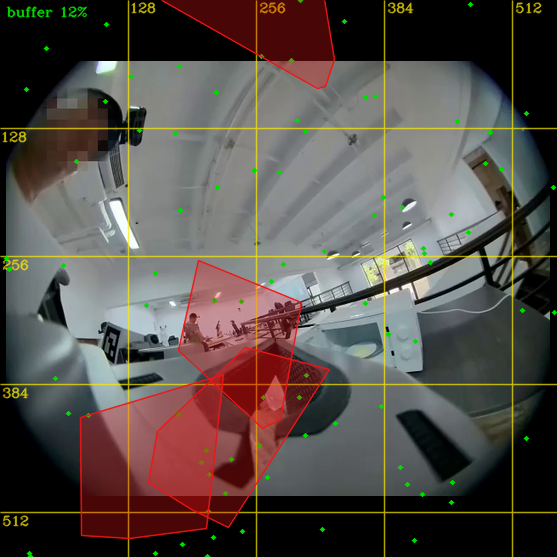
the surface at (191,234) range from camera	10 feet.
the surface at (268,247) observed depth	16 feet.
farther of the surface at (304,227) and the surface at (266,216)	The surface at (304,227).
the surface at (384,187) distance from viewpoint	11 feet.
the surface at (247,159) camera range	6 feet.
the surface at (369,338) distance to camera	2 feet.
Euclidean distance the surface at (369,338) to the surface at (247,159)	10 feet.
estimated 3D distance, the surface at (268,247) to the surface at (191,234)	9 feet.
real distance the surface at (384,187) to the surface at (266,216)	14 feet.
